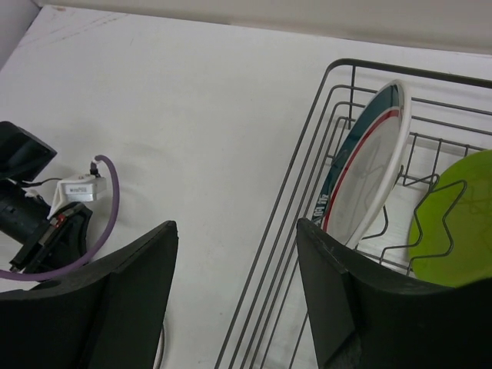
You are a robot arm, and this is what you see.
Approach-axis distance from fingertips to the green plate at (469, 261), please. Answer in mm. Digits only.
36
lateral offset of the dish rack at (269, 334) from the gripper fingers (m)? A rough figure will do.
right: 0.03
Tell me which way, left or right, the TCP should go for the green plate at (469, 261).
right
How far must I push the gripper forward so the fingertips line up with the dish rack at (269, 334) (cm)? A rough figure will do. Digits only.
2
